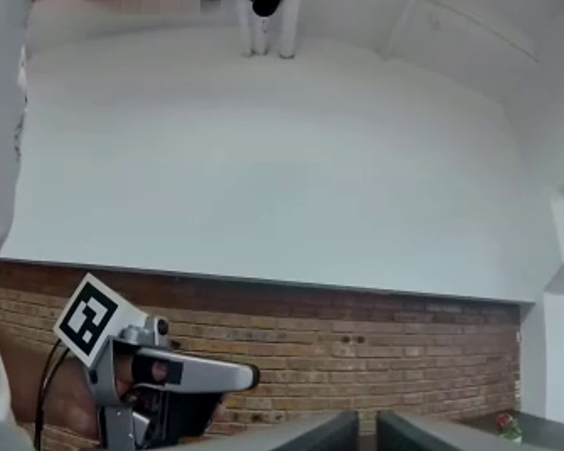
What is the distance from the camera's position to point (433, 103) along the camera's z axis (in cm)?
145.3

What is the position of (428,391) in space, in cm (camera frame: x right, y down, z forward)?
(66.7, 78.5, 89.4)

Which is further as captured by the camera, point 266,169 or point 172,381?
point 266,169

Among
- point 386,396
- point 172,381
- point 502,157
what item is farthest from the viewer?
point 502,157

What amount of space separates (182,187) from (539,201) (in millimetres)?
1917

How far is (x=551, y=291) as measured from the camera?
88.2cm

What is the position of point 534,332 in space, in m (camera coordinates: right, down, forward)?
(1.388, 0.539, 0.865)

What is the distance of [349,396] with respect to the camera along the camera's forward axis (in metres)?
0.920

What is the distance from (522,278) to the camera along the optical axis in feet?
3.196

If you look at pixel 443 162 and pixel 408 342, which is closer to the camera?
pixel 408 342

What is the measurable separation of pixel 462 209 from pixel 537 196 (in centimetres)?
58.6

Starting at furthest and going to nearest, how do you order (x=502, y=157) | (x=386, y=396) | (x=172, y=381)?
(x=502, y=157), (x=386, y=396), (x=172, y=381)

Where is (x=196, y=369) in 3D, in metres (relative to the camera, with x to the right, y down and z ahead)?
(-0.069, 0.100, 0.172)

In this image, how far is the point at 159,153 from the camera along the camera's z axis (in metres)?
1.246

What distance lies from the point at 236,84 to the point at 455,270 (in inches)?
59.16

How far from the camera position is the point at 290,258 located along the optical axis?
3.401 feet

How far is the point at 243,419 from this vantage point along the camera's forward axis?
35.67 inches

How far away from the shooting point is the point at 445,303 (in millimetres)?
1068

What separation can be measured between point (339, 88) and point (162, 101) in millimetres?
949

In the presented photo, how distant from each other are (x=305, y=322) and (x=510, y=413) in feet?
4.198

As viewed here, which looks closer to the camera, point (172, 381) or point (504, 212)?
point (172, 381)

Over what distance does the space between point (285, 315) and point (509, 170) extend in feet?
5.477

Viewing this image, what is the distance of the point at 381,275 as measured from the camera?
1.002 meters
